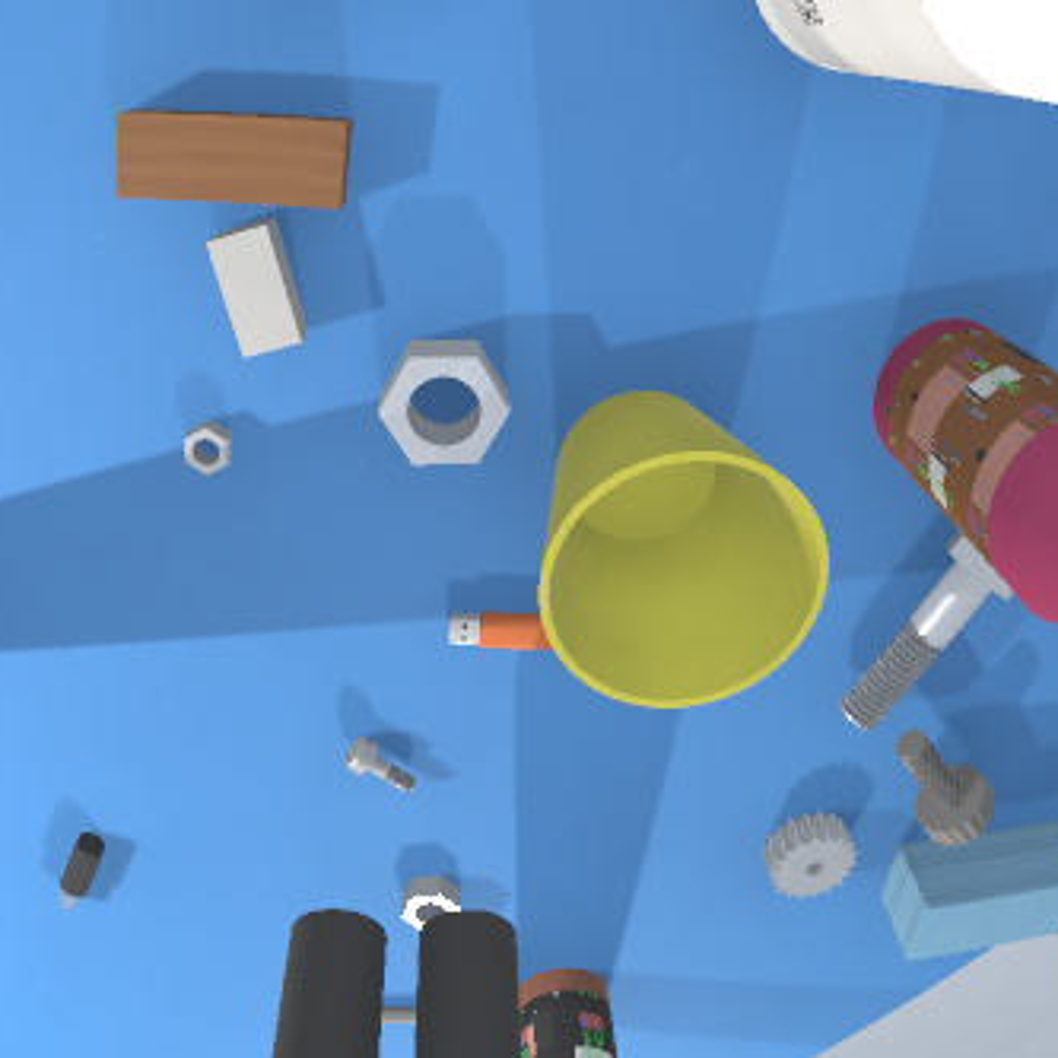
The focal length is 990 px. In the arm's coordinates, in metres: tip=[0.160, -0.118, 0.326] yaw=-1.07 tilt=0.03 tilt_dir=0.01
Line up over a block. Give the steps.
Block: at (258, 287)
Where the gripper would land: (437, 329)
Offset right in the image ≈ -0.058 m
Offset up in the image ≈ 0.021 m
Image right, in the arm's axes = (cos(yaw), sin(yaw)) = (cos(-1.07), sin(-1.07)) = (0.480, -0.877)
Image up, in the arm's axes = (-sin(yaw), cos(yaw)) = (0.877, 0.480)
Move = offset right × image right + offset up × image up = -0.058 × (0.480, -0.877) + 0.021 × (0.877, 0.480) = (-0.009, 0.061) m
Target = tip + move = (0.160, -0.118) + (-0.009, 0.061) = (0.151, -0.057) m
Length of the move = √((-0.009)² + 0.061²) = 0.062 m
Lined up to begin with (within 0.02 m)? 0.062 ≥ 0.02, so no
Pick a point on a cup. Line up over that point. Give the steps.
Cup: at (675, 557)
Where the gripper would land: (437, 329)
Offset right in the image ≈ 0.085 m
Offset up in the image ≈ -0.082 m
Image right, in the arm's axes = (cos(yaw), sin(yaw)) = (cos(-1.07), sin(-1.07)) = (0.480, -0.877)
Image up, in the arm's axes = (-sin(yaw), cos(yaw)) = (0.877, 0.480)
Move = offset right × image right + offset up × image up = 0.085 × (0.480, -0.877) + (-0.082) × (0.877, 0.480) = (-0.031, -0.114) m
Target = tip + move = (0.160, -0.118) + (-0.031, -0.114) = (0.129, -0.232) m
Length of the move = √((-0.031)² + (-0.114)²) = 0.118 m
Lined up to begin with (within 0.02 m)? 0.118 ≥ 0.02, so no
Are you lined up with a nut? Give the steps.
Nut: at (443, 436)
Where the gripper would land: (437, 329)
Offset right in the image ≈ 0.001 m
Offset up in the image ≈ -0.035 m
Image right, in the arm's axes = (cos(yaw), sin(yaw)) = (cos(-1.07), sin(-1.07)) = (0.480, -0.877)
Image up, in the arm's axes = (-sin(yaw), cos(yaw)) = (0.877, 0.480)
Move = offset right × image right + offset up × image up = 0.001 × (0.480, -0.877) + (-0.035) × (0.877, 0.480) = (-0.030, -0.018) m
Target = tip + move = (0.160, -0.118) + (-0.030, -0.018) = (0.130, -0.136) m
Length of the move = √((-0.030)² + (-0.018)²) = 0.035 m
Lined up (within 0.02 m)? 0.035 ≥ 0.02, so no
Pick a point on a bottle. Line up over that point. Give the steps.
Bottle: at (1050, 490)
Where the gripper would land: (437, 329)
Offset right in the image ≈ 0.168 m
Offset up in the image ≈ -0.008 m
Image right, in the arm's axes = (cos(yaw), sin(yaw)) = (cos(-1.07), sin(-1.07)) = (0.480, -0.877)
Image up, in the arm's axes = (-sin(yaw), cos(yaw)) = (0.877, 0.480)
Move = offset right × image right + offset up × image up = 0.168 × (0.480, -0.877) + (-0.008) × (0.877, 0.480) = (0.074, -0.151) m
Target = tip + move = (0.160, -0.118) + (0.074, -0.151) = (0.234, -0.269) m
Length of the move = √(0.074² + (-0.151)²) = 0.168 m
Lined up to begin with (within 0.02 m)? 0.168 ≥ 0.02, so no
